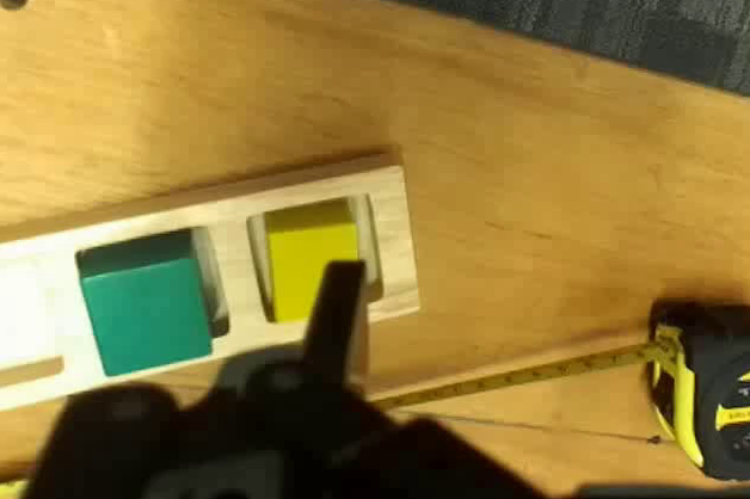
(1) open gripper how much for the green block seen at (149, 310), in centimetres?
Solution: 3.4 centimetres.
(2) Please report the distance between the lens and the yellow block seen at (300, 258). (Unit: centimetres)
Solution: 26.9 centimetres.
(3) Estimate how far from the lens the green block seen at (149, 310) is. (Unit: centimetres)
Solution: 25.6 centimetres.
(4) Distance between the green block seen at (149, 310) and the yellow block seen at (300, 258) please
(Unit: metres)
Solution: 0.046 metres.
